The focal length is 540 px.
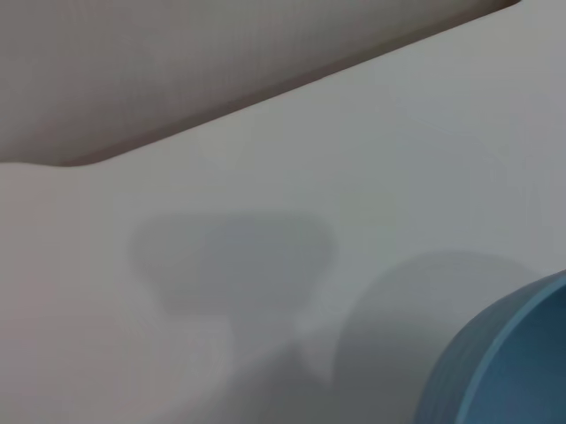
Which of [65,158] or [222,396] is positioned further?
[65,158]

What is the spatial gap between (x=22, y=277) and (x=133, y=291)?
0.05 m

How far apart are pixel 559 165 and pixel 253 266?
0.19 m

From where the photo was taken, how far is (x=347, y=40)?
36.5cm

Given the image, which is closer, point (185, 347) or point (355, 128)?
point (185, 347)

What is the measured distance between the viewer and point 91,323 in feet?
0.84

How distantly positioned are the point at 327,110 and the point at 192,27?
90 millimetres

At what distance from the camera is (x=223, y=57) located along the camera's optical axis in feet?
1.06

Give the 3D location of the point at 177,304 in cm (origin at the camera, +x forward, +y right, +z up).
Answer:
(26.3, -4.9, -4.4)

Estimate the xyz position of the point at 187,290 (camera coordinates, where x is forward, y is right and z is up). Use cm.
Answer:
(26.7, -4.4, -3.8)

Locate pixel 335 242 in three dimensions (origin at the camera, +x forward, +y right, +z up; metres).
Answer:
(0.282, 0.031, -0.015)

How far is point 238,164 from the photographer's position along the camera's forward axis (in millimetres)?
300

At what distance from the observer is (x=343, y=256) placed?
0.28 metres

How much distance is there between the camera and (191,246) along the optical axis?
27.7 centimetres

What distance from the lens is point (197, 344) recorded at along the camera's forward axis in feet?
0.84

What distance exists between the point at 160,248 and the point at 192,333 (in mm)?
47

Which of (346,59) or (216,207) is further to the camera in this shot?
(346,59)

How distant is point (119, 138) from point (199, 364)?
162 millimetres

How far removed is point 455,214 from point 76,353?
20.5 centimetres

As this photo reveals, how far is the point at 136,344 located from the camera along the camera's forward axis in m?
0.25

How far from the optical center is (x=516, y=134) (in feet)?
1.05

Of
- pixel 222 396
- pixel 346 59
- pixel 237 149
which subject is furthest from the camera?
pixel 346 59

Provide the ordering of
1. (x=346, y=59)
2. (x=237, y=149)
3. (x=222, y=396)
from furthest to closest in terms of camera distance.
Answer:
(x=346, y=59) > (x=237, y=149) > (x=222, y=396)
